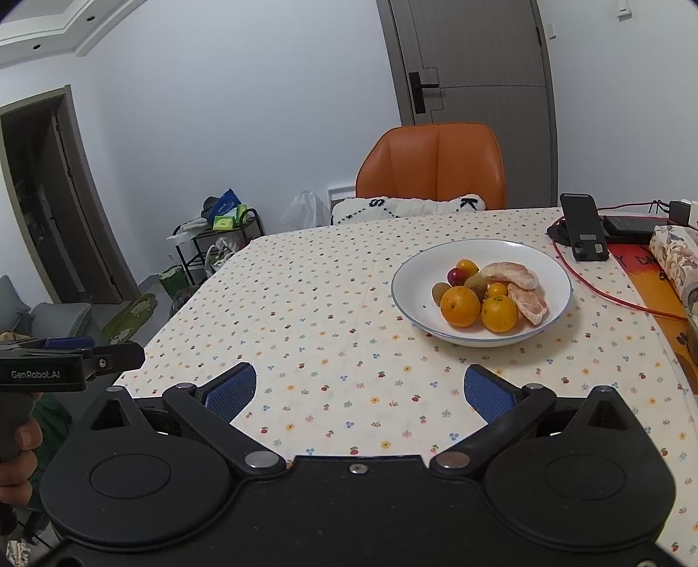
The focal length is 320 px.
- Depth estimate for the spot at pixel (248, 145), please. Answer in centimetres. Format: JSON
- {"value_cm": 183.0}
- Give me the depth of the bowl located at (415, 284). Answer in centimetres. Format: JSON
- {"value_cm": 39.7}
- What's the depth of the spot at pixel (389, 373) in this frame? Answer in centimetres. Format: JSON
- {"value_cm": 31.1}
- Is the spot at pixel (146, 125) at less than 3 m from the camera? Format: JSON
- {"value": true}
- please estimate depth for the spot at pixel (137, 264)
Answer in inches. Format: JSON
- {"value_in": 96.2}
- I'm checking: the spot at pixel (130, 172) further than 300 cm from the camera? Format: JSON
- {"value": false}
